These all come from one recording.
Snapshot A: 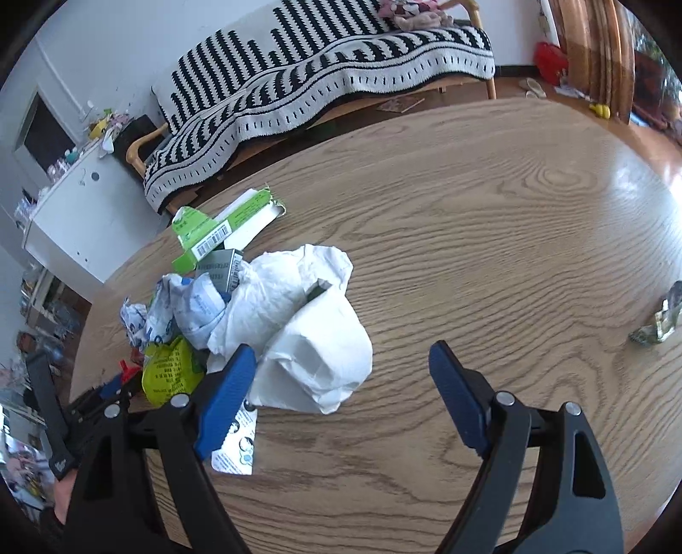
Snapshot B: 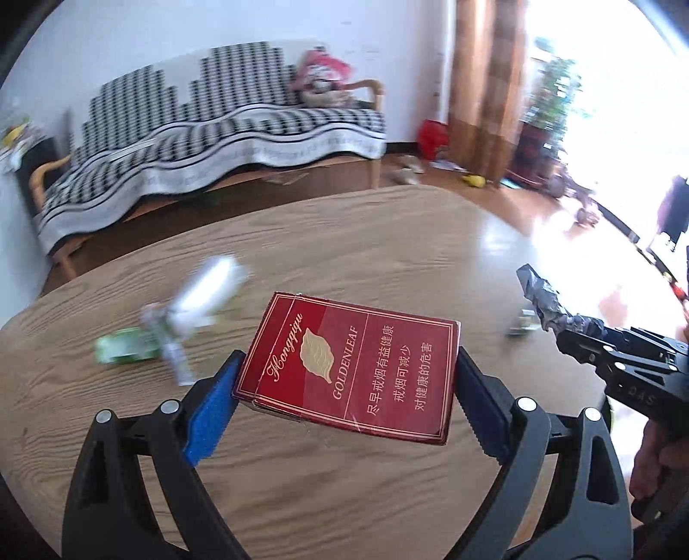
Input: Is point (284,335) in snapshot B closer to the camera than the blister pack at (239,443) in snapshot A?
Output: Yes.
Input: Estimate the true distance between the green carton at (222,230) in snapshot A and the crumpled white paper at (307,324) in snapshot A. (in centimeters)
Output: Roughly 14 cm.
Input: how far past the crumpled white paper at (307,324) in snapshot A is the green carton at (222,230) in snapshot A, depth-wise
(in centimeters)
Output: Roughly 9 cm.
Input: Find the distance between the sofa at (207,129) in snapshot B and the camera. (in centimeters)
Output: Roughly 83 cm.
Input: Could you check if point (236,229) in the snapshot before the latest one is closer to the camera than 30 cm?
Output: Yes.
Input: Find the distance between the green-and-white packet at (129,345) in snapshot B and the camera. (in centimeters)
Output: Roughly 20 cm.
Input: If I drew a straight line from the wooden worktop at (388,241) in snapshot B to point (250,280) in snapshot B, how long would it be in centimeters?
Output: Roughly 20 cm.
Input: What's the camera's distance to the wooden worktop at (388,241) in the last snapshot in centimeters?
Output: Roughly 37 cm.
